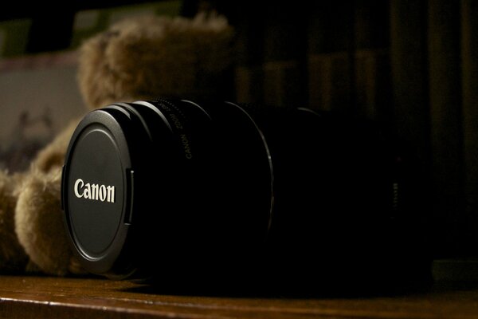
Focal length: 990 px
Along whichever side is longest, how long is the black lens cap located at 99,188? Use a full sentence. The real-world length of the black lens cap located at 99,188 comes to approximately 5.9 cm.
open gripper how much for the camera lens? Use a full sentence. The true width of the camera lens is 6.2 cm.
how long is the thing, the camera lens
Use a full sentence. The physical length of the camera lens comes to roughly 13.0 cm.
